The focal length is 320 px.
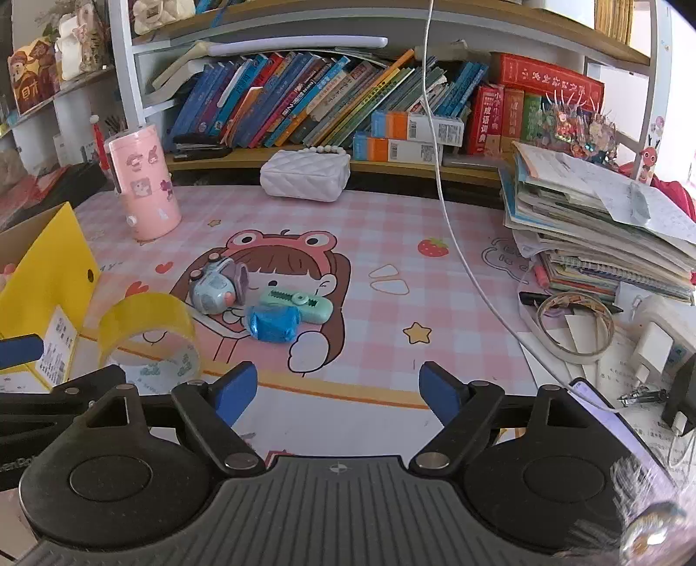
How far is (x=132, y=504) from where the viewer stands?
1.49 inches

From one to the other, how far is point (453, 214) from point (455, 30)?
37.9 cm

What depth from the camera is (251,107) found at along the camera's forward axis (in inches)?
20.90

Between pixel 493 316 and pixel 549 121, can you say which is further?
pixel 549 121

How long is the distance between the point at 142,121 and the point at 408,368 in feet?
2.133

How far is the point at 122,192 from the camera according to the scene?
0.363m

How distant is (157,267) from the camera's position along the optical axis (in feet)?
1.211

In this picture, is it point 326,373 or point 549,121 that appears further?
point 549,121

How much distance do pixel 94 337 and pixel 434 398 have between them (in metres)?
0.348

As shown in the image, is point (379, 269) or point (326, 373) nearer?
point (326, 373)

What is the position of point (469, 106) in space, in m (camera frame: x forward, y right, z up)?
(0.456, 0.225, 0.312)

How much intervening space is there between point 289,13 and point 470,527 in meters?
0.664

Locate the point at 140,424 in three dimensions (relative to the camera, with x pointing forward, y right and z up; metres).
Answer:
(0.064, -0.048, -0.033)

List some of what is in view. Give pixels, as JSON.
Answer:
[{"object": "white cable", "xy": [450, 226]}, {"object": "thin tape ring", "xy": [573, 327]}, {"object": "charger", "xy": [653, 348]}]

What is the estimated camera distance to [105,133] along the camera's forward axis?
73.3cm

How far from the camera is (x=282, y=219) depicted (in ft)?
1.444

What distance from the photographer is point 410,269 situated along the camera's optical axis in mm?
349

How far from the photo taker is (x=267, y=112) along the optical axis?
535 mm
